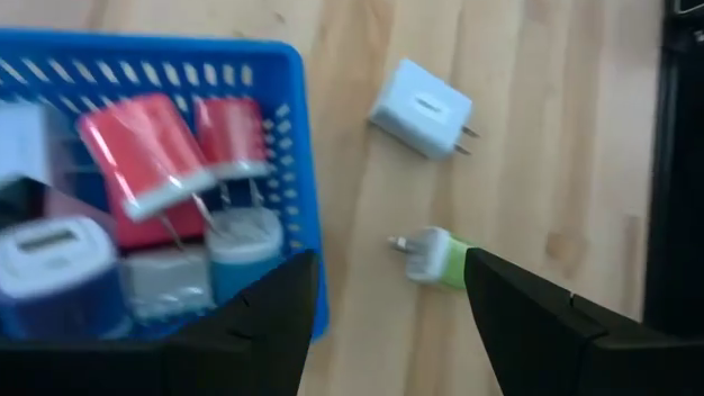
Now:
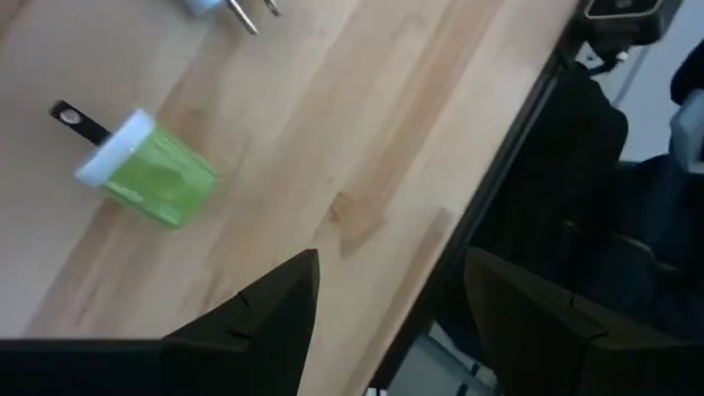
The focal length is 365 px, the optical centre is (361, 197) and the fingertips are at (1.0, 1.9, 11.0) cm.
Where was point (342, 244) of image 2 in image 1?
[565, 272]
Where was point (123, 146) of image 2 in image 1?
[442, 251]
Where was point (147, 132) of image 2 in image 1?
[448, 239]
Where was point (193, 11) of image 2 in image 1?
[428, 156]
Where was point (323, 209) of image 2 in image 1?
[541, 250]
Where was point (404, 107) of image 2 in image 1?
[566, 153]
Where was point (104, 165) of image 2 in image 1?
[438, 267]
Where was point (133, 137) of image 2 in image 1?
[444, 244]
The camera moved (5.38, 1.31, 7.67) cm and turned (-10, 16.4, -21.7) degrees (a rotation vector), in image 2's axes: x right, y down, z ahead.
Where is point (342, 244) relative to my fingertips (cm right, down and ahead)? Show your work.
In image 1: (565, 272)
Lens distortion: small
Without the rotation = (565, 272) rotated by (10, -16.4, 21.7) degrees = (417, 247)
Disparity in x = 417 - 342 = 75 px
Pixels from centre = 417 - 361 = 56 px
Depth = (focal length × move right - pixels from centre × move ahead) / disparity = (365 × 5.38 - 56 × 7.67) / 75 = (1963.7 - 429.52) / 75 = 1534.18 / 75 = 20.5 cm
Right of the camera = (x - centre x) × depth / focal length = (342 - 361) × 20.5 / 365 = -1.1 cm
Down from the camera = (y - centre y) × depth / focal length = (244 - 197) × 20.5 / 365 = 2.6 cm
From the fingertips = (right, down, depth) - fingertips = (-1.1, 2.6, 20.5) - (1.0, 1.9, 11.0) = (-2.1, 0.7, 9.5) cm
Between the fingers? no
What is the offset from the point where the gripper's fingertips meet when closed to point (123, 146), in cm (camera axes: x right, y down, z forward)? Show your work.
In image 1: (442, 251)
Lens distortion: small
Without the rotation = (442, 251) rotated by (10, -16.4, 21.7) degrees = (325, 194)
Disparity in x = 325 - 123 = 202 px
Pixels from centre = 325 - 361 = -36 px
Depth = (focal length × move right - pixels from centre × move ahead) / disparity = (365 × 5.38 - (-36) × 7.67) / 202 = (1963.7 - (-276.12)) / 202 = 2239.82 / 202 = 11.1 cm
Right of the camera = (x - centre x) × depth / focal length = (123 - 361) × 11.1 / 365 = -7.2 cm
Down from the camera = (y - centre y) × depth / focal length = (146 - 197) × 11.1 / 365 = -1.6 cm
From the fingertips = (right, down, depth) - fingertips = (-7.2, -1.6, 11.1) - (1.0, 1.9, 11.0) = (-8.2, -3.5, 0.1) cm
Between the fingers? no
